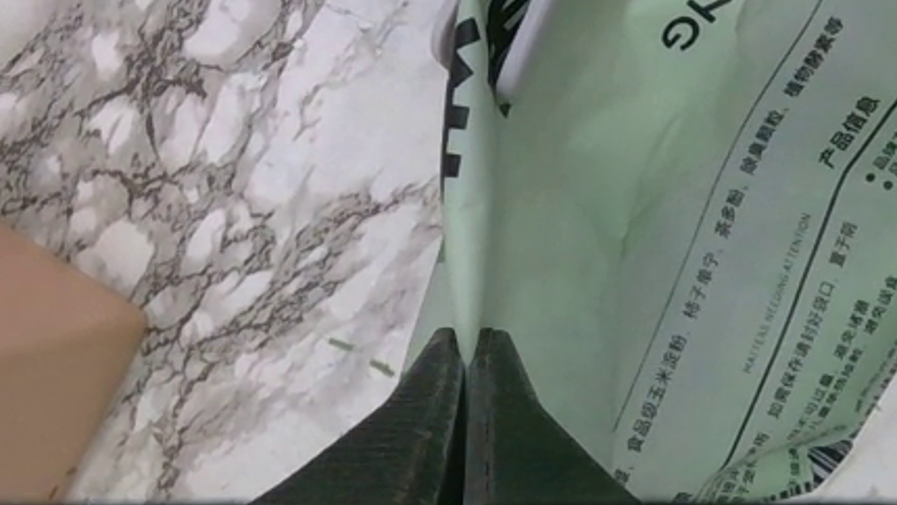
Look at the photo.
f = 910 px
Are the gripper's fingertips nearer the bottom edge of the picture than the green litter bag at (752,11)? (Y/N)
Y.
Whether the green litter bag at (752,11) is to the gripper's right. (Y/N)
Y.
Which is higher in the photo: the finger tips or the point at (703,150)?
The point at (703,150).
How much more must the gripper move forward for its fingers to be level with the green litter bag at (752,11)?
0.07 metres.
